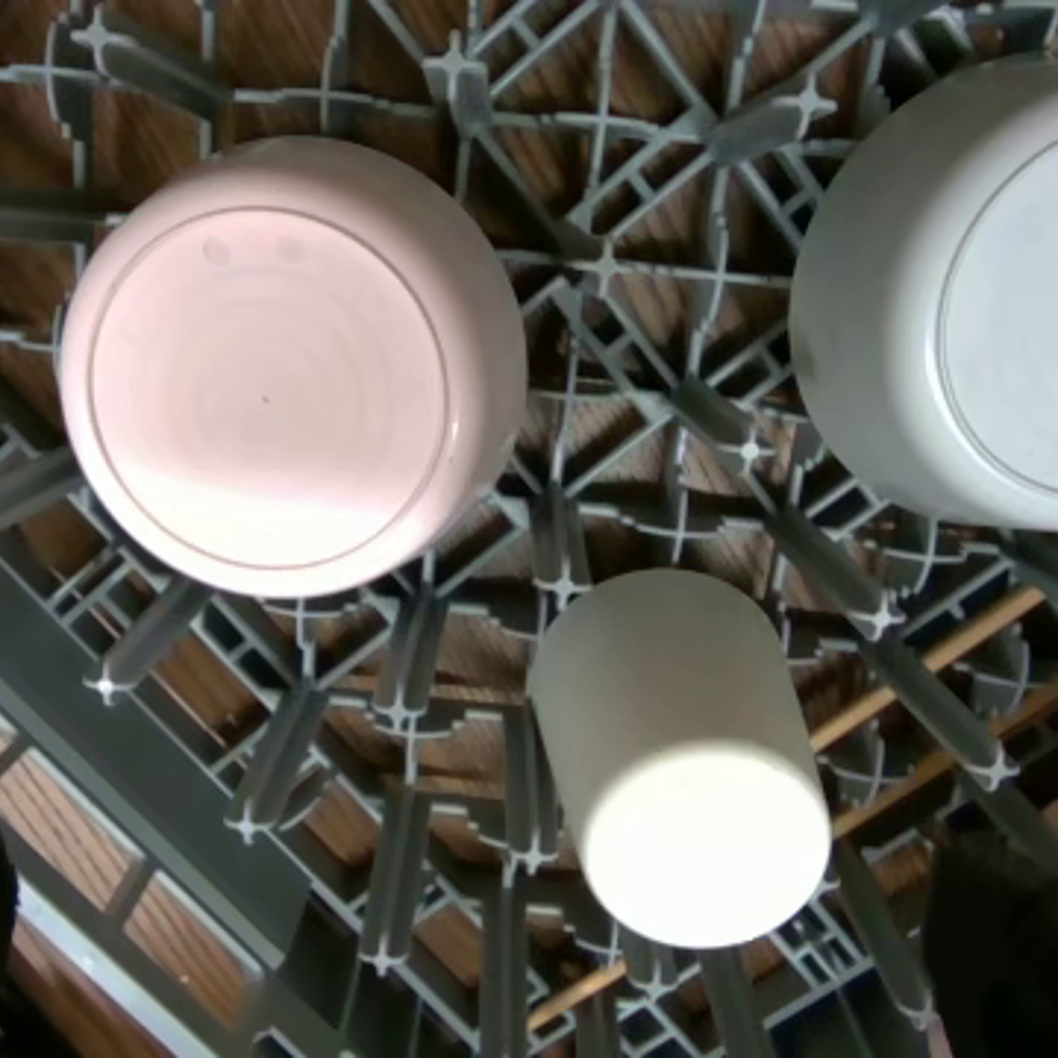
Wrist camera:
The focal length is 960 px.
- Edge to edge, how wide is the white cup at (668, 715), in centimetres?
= 6.0
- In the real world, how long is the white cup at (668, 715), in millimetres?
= 99
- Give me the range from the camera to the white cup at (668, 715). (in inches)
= 8.6
